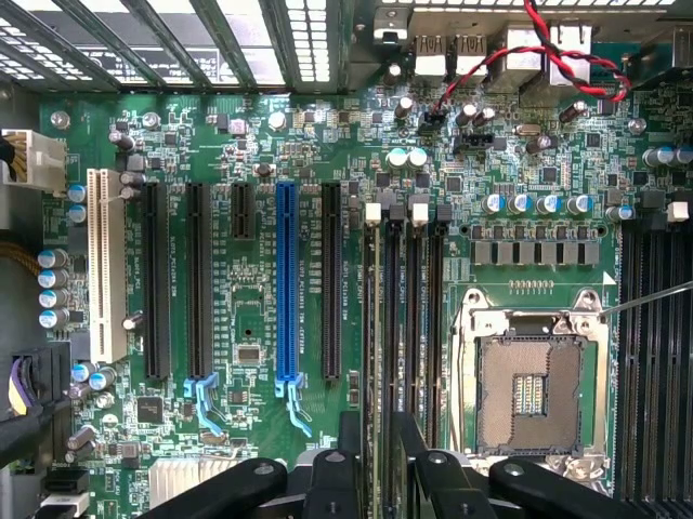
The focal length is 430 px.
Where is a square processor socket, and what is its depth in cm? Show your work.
Location: (527, 399)
Opposite edges: (531, 336), (531, 454)
Size in pixels = 454 − 336 = 118 px
Real size ≈ 5.8 cm
Distance = focal length × real size / size in pixels = 430 × 5.8 / 118 = 21.1 cm
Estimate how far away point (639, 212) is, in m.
0.204
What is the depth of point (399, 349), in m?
0.204
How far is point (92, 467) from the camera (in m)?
0.205
